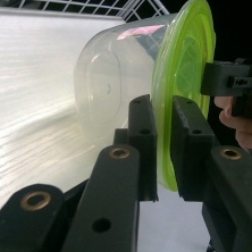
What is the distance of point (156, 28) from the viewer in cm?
13.1

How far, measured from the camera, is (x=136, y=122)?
0.090 m

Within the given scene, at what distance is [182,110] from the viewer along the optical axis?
0.095m

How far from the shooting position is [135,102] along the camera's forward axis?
10.8 cm

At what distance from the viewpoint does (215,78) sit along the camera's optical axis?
0.172 m

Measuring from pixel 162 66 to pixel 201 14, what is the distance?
0.056 m

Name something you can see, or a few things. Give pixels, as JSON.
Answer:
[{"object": "yellow-green lid", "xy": [183, 89]}]

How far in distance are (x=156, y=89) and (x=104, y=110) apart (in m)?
0.061

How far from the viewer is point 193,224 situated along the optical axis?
0.505 m

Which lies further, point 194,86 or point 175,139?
point 194,86

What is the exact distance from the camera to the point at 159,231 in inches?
17.23

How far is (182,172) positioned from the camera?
0.084 m

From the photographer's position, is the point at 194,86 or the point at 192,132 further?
the point at 194,86

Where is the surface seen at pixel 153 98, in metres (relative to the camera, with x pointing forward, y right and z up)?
(0.109, 0.013, 0.012)

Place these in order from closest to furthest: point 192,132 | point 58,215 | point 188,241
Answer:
point 58,215, point 192,132, point 188,241

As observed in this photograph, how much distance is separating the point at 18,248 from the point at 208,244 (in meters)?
0.539

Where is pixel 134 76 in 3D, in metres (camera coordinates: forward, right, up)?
(0.139, 0.005, 0.028)

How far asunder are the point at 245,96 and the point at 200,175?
0.172 metres
